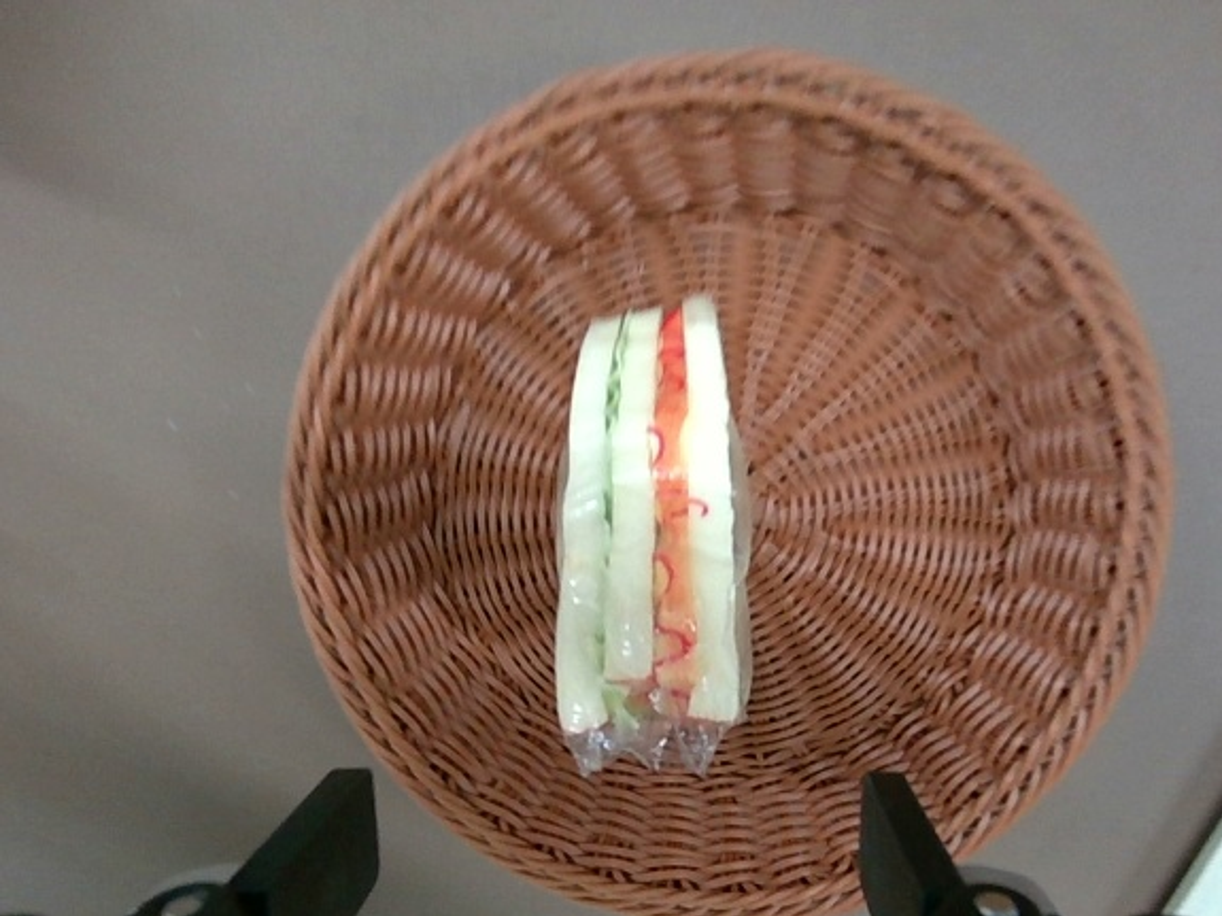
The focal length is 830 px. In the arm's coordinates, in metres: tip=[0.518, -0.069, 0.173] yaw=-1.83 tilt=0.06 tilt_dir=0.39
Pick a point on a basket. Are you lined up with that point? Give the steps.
Basket: at (946, 398)
Where the gripper would land: (644, 702)
Offset right in the image ≈ 0.105 m
Offset up in the image ≈ 0.079 m
Image right, in the arm's axes = (cos(yaw), sin(yaw)) = (cos(-1.83), sin(-1.83)) = (-0.256, -0.967)
Image up, in the arm's axes = (-sin(yaw), cos(yaw)) = (0.967, -0.256)
Move = offset right × image right + offset up × image up = 0.105 × (-0.256, -0.967) + 0.079 × (0.967, -0.256) = (0.050, -0.122) m
Goal = tip + move = (0.518, -0.069) + (0.050, -0.122) = (0.568, -0.191) m
Length of the move = √(0.050² + (-0.122)²) = 0.132 m
Lined up (within 0.02 m)? 0.132 ≥ 0.02, so no
